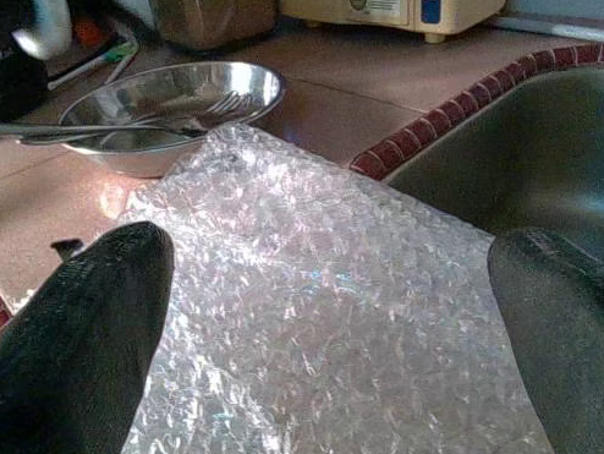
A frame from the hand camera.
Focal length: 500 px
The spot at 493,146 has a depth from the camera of 0.401 m.
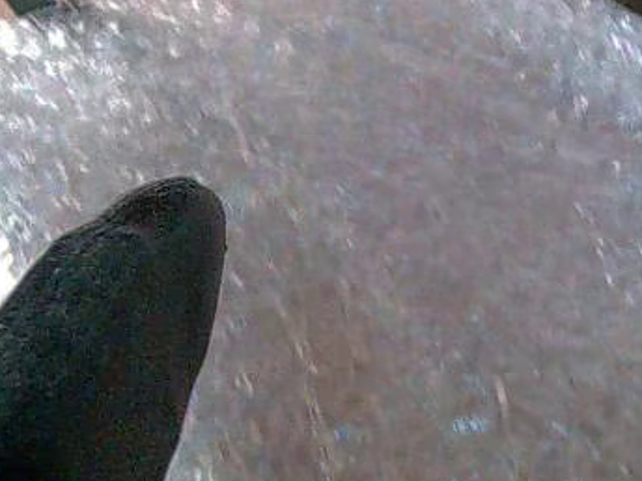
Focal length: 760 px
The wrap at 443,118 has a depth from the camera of 0.169 m.
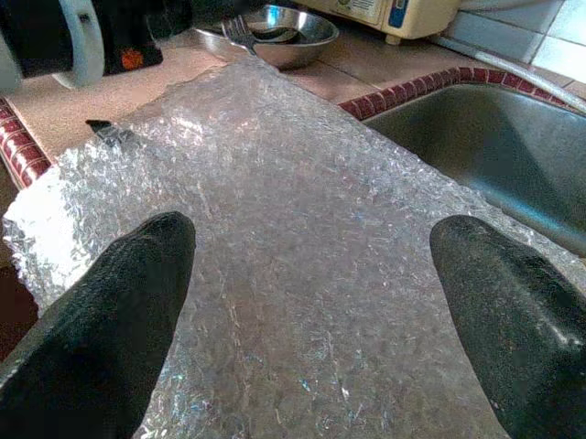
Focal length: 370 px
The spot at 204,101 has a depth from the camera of 0.222 m.
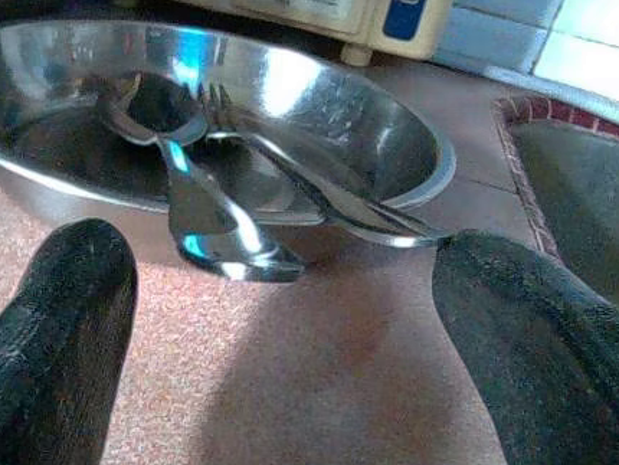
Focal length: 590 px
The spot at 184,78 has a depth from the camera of 0.241 m.
